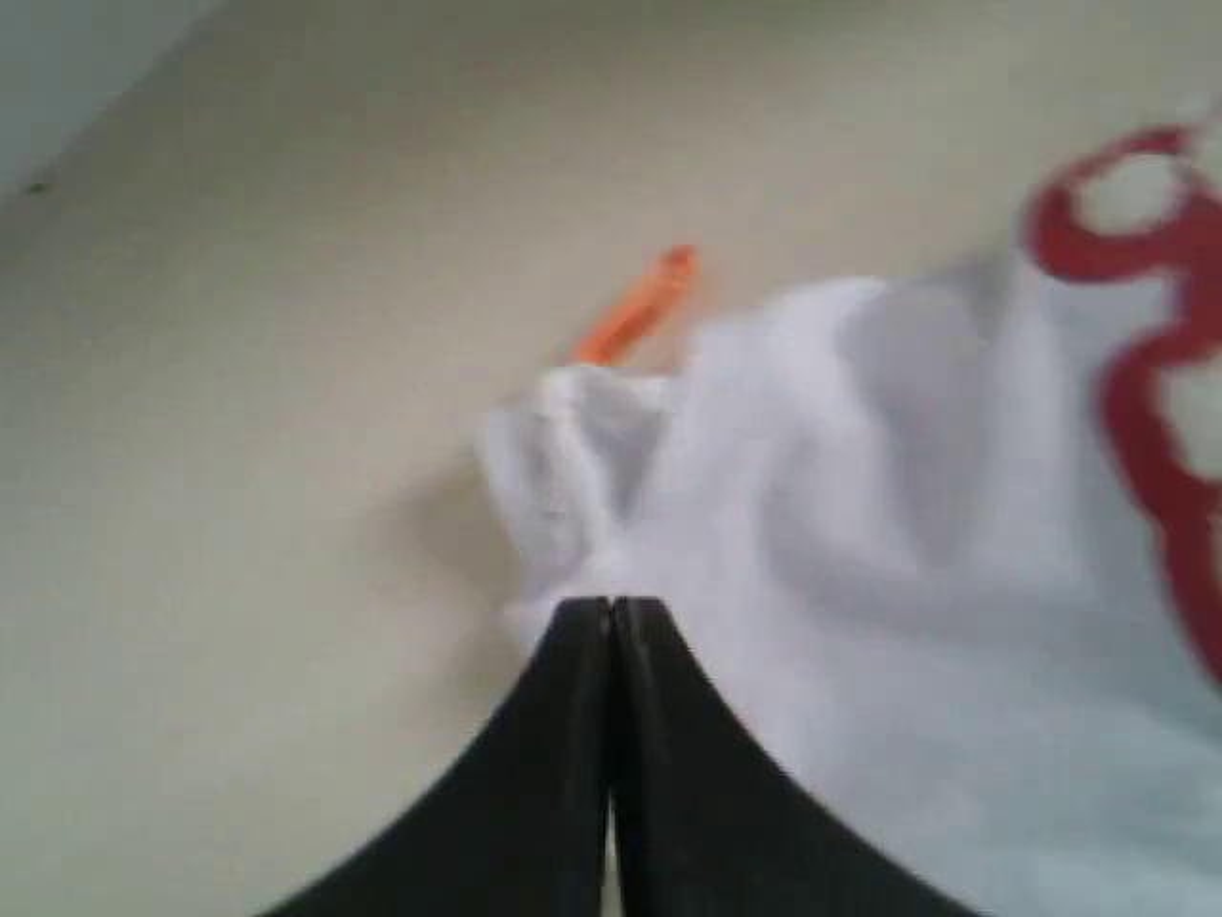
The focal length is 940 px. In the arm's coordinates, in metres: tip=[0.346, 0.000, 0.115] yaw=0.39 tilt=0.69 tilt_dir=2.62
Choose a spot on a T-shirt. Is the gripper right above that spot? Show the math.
T-shirt: at (913, 507)
Going straight down, the gripper lands at: (860, 620)
Gap right in the image ≈ 0.014 m
Gap up in the image ≈ 0.030 m
Image right, in the arm's axes = (cos(yaw), sin(yaw)) = (cos(0.39), sin(0.39)) = (0.925, 0.380)
Image up, in the arm's axes = (-sin(yaw), cos(yaw)) = (-0.380, 0.925)
Move = gap right * image right + gap up * image up = 0.014 * (0.925, 0.380) + 0.030 * (-0.380, 0.925) = (0.002, 0.033) m
Target = tip + move = (0.346, 0.000) + (0.002, 0.033) = (0.348, 0.033) m
Distance to move = sqrt(0.002^2 + 0.033^2) = 0.033 m
Lined up (within 0.02 m)? 0.033 >= 0.02, so no
